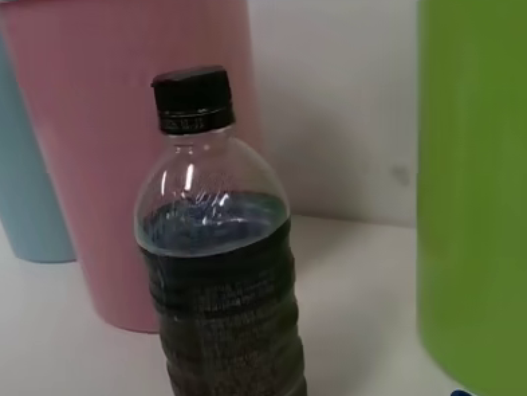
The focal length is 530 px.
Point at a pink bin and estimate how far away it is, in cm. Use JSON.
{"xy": [86, 75], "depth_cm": 28.2}
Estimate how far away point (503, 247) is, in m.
0.23
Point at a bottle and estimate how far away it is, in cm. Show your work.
Position in the image: (213, 234)
Endpoints: (150, 271), (291, 257)
Apparent span = √((291 - 150)² + (271 - 257)²) = 142 px
Actual span ≈ 6.1 cm
Depth = focal length × actual span / apparent span = 530 × 6.1 / 142 = 22.8 cm
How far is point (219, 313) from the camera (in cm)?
22.0
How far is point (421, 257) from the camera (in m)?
0.30
